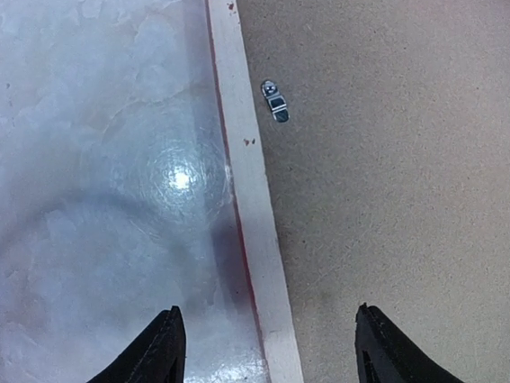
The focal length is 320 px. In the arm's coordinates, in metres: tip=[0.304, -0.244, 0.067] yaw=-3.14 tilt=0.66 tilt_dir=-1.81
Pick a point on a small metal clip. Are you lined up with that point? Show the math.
Small metal clip: pixel (277, 104)
Where the gripper would land if lowered vertically: (252, 299)
Gap right in the picture ≈ 0.015 m
Gap up in the picture ≈ 0.092 m
Picture right, in the arm's axes = (cos(yaw), sin(yaw)) = (cos(-3.14), sin(-3.14)) = (-1.000, -0.002)
Picture up, in the arm's axes = (-sin(yaw), cos(yaw)) = (0.002, -1.000)
Move = gap right × picture right + gap up × picture up = 0.015 × (-1.000, -0.002) + 0.092 × (0.002, -1.000) = (-0.015, -0.092) m
New position = tip + move = (0.304, -0.244) + (-0.015, -0.092) = (0.289, -0.336) m
Length of the move = √((-0.015)² + (-0.092)²) = 0.093 m
Lined up (within 0.02 m)? 0.093 ≥ 0.02, so no
